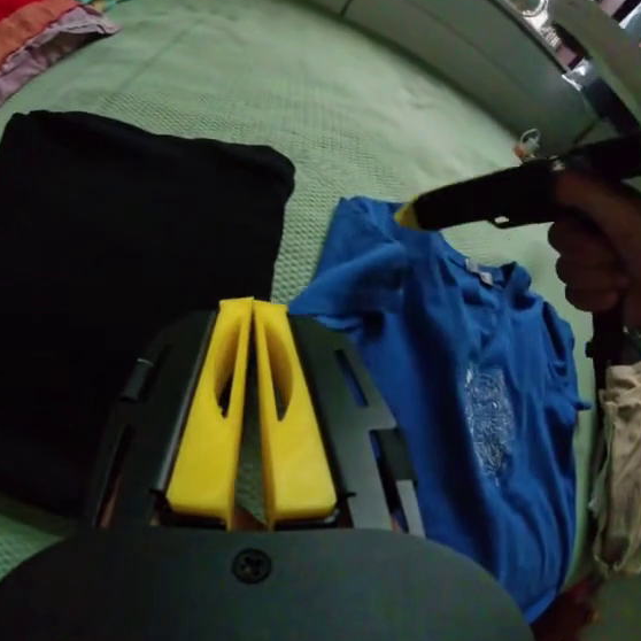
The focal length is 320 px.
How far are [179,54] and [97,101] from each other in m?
0.196

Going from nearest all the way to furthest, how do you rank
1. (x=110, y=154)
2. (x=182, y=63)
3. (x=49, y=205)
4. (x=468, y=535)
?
(x=49, y=205)
(x=110, y=154)
(x=468, y=535)
(x=182, y=63)

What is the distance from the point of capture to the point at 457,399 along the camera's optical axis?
0.967 feet

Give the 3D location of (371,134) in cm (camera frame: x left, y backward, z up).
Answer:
(-8.9, -45.5, 28.4)

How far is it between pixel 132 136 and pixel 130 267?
13.8 cm

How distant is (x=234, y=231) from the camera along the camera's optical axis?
0.778ft

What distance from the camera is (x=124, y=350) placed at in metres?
0.174

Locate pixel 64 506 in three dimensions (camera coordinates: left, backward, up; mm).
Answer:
(143, -128, -110)

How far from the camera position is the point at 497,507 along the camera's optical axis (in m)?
0.297

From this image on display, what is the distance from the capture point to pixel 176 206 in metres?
0.223

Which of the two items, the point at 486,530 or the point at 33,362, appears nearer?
the point at 33,362

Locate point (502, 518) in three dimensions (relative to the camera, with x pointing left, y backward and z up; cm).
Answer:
(-21.3, -29.4, -21.4)

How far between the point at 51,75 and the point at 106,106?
130 mm

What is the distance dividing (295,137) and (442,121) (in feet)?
1.940

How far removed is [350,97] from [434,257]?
368mm

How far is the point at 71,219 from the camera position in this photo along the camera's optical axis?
17.7cm

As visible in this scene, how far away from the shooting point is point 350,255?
0.977ft

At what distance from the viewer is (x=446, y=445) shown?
0.286 m

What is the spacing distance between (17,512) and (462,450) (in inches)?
14.30

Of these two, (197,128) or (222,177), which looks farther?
(197,128)

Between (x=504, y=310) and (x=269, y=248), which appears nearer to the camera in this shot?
(x=269, y=248)

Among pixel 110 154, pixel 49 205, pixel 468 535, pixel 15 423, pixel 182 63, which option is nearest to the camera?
pixel 15 423

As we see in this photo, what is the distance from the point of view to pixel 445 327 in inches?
12.50
